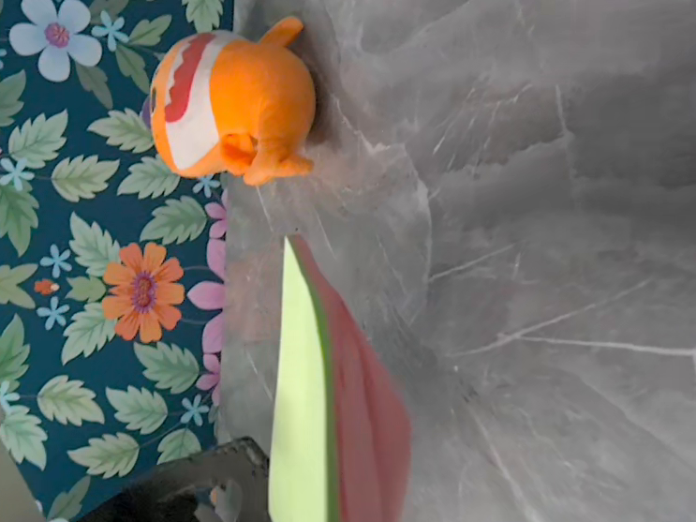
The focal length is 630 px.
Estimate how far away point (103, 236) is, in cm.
69.4
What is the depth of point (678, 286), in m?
0.203
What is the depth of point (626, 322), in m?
0.219
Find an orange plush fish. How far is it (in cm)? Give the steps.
Location: (229, 107)
Edge pixels: (216, 31), (243, 178)
Apparent size = √((243 − 216)² + (178 − 31)²) = 149 px
True size ≈ 11.3 cm
Distance = focal length × true size ÷ apparent size = 630 × 11.3 ÷ 149 = 47.8 cm
